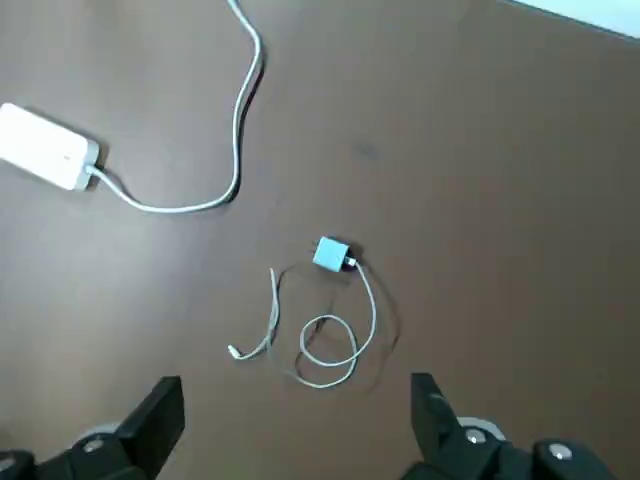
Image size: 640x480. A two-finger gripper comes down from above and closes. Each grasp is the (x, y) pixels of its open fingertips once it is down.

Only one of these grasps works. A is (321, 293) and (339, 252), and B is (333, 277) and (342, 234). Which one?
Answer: B

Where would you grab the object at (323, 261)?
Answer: [[331, 275], [345, 236]]

